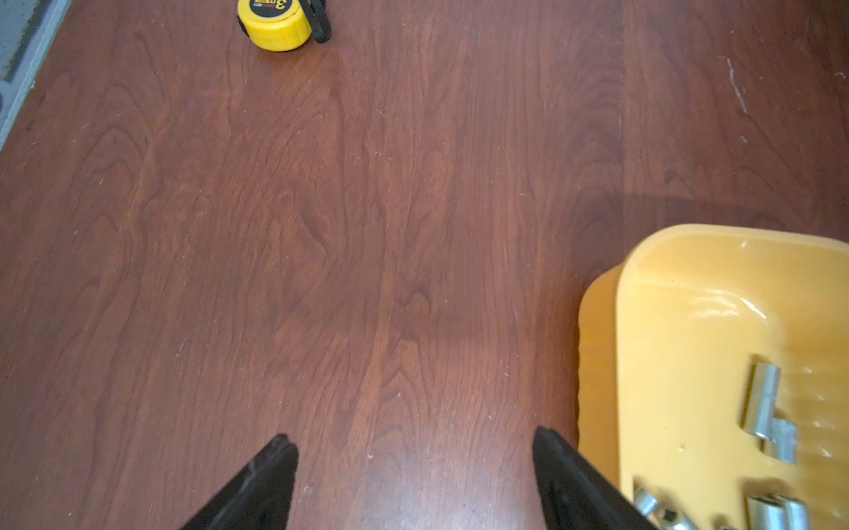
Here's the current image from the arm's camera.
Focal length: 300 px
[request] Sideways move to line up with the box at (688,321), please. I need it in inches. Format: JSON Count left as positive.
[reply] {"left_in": -7.8}
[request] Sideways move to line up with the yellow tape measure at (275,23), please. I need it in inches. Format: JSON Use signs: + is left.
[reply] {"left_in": 4.7}
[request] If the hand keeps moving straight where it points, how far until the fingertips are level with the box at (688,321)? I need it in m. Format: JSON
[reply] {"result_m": 0.117}
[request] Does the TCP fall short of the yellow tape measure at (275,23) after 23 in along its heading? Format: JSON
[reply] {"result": false}
